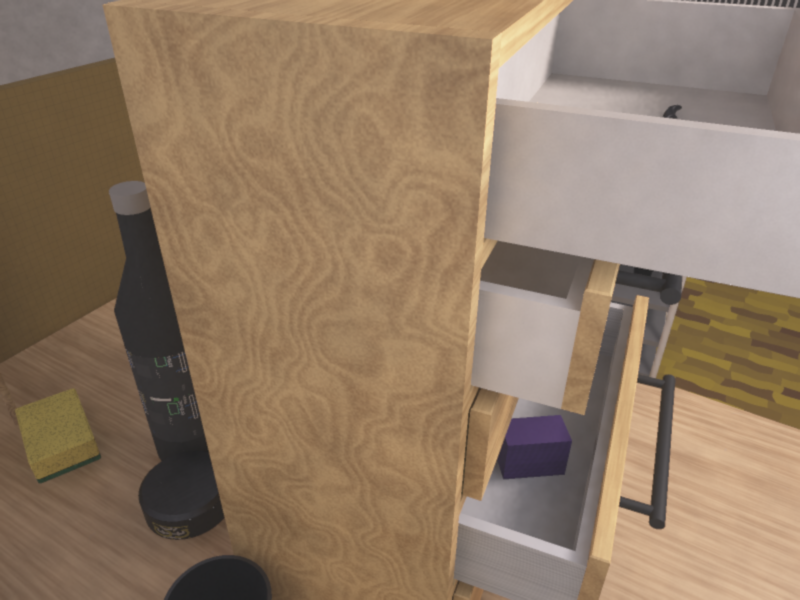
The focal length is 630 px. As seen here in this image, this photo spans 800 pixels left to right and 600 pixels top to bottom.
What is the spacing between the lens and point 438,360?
31.6 centimetres

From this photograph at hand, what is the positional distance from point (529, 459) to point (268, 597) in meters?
0.225

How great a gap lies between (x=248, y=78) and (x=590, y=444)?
0.424 m

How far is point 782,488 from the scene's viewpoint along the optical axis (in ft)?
2.117

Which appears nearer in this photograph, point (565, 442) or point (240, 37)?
point (240, 37)

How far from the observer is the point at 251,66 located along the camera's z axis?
0.884ft

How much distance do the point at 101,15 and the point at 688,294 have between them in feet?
8.586

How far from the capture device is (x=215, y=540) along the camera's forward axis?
1.944 ft

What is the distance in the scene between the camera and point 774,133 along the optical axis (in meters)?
0.231

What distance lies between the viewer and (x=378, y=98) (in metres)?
0.255

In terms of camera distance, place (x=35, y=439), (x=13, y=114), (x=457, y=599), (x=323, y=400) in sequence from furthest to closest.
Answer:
(x=13, y=114) > (x=35, y=439) > (x=457, y=599) > (x=323, y=400)

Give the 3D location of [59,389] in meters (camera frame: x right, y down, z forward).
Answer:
(-0.412, 0.108, 0.764)

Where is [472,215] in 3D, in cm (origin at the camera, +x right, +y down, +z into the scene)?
(3.1, -3.6, 26.6)

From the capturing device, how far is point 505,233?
0.950ft

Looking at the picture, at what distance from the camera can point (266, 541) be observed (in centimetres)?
47.9

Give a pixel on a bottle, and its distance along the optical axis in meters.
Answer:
(153,329), 0.562 meters

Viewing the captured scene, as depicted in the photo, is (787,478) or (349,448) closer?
(349,448)

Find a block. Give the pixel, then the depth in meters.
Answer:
[535, 447], 0.500 meters

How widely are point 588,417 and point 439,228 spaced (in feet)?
1.203
